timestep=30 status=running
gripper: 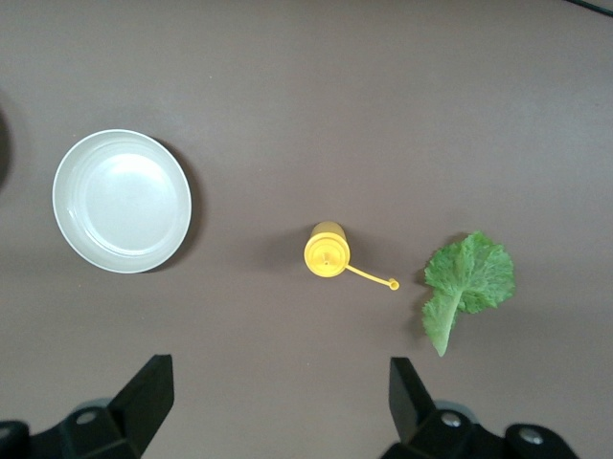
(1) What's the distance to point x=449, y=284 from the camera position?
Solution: ~49.8 cm.
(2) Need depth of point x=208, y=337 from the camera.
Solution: ~55.4 cm.
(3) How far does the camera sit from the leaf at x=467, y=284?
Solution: ~49.5 cm.
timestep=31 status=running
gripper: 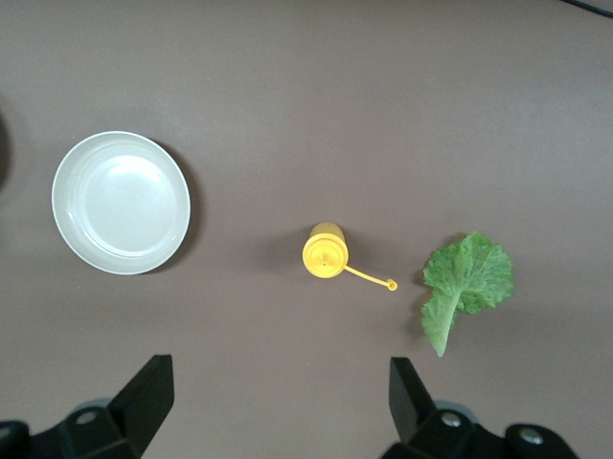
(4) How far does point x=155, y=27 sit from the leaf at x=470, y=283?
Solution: ~54.9 cm.
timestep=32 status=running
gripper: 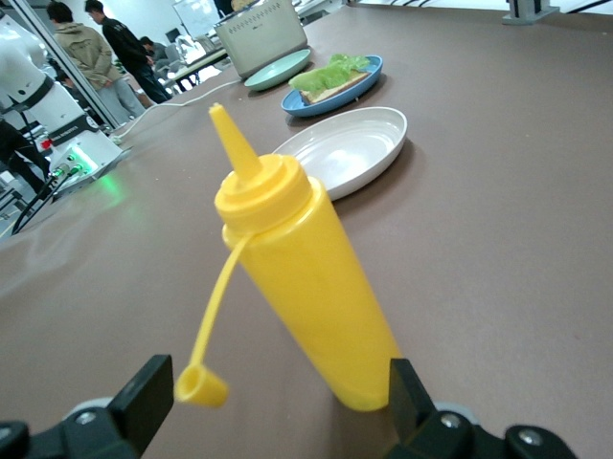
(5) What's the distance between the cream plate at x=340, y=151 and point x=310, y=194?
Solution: ~34.8 cm.
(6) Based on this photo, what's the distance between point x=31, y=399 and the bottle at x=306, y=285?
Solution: ~37.2 cm.
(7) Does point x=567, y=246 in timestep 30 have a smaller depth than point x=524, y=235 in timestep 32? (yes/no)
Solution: No.
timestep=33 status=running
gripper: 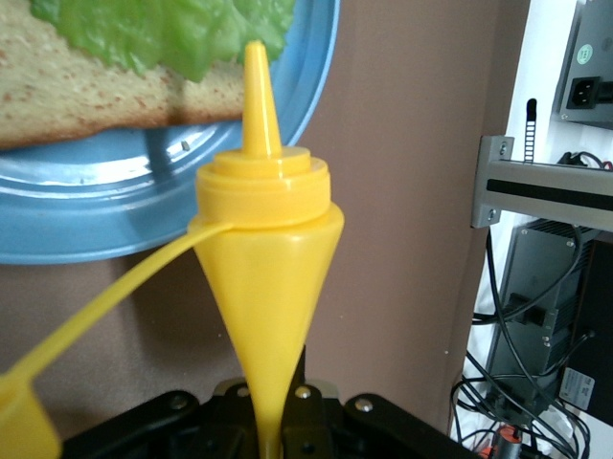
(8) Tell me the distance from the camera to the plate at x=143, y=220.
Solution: ~13.9 cm.
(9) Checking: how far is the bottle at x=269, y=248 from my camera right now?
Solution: ~9.7 cm.
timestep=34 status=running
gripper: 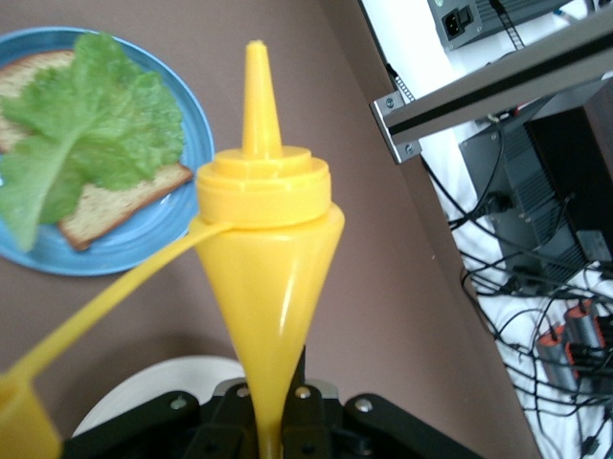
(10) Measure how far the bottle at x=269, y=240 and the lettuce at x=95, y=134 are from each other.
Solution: ~24.5 cm.
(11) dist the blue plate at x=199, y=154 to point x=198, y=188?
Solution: ~25.0 cm.
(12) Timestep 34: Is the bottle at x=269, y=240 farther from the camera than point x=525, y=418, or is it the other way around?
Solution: Point x=525, y=418.
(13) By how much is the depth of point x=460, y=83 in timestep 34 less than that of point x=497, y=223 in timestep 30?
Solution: 17.6 cm.
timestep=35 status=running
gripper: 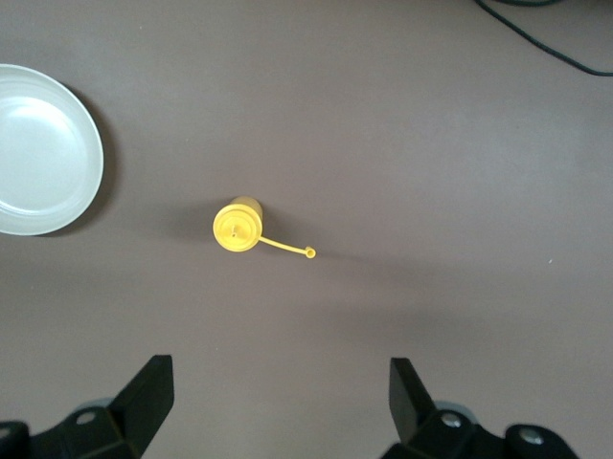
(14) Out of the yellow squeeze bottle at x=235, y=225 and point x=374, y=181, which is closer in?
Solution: The yellow squeeze bottle at x=235, y=225.
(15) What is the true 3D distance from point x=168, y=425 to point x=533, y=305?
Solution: ~58.0 cm.
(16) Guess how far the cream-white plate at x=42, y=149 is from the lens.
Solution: ~45.6 cm.
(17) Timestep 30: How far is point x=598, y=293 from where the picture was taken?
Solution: ~51.0 cm.
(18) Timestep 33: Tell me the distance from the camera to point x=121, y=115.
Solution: ~12.3 cm.
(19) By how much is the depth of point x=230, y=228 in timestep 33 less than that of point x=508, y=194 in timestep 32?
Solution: 19.8 cm.
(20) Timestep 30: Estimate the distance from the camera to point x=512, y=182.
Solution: ~49.6 cm.
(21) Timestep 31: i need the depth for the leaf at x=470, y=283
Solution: ~49.6 cm.
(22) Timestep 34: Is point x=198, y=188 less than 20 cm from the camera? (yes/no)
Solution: Yes.
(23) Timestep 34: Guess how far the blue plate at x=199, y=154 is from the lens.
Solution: ~33.5 cm.
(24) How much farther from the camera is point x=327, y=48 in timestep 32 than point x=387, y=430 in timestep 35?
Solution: 44.9 cm.
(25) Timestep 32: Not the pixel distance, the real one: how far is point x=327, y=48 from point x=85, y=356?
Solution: ~95.2 cm.
